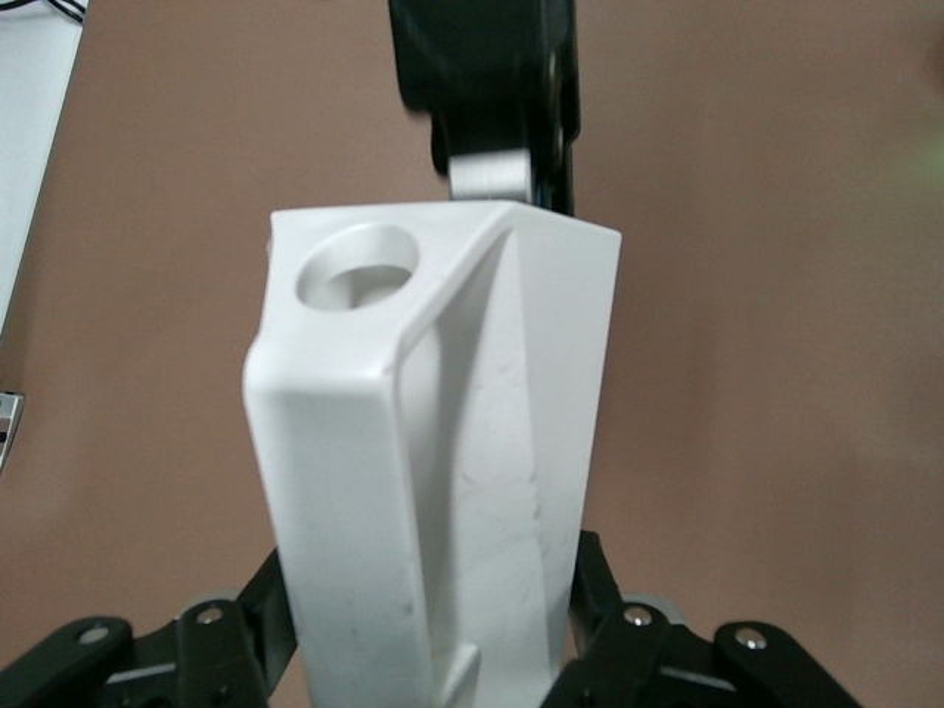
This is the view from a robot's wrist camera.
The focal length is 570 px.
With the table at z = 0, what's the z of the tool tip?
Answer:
Around 381 millimetres.
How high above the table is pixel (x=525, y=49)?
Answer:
Around 387 millimetres.
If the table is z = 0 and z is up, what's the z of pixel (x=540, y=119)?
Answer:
Around 364 millimetres.
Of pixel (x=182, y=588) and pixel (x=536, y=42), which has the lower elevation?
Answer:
Pixel (x=182, y=588).
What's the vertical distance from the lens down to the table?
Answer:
Around 552 millimetres.
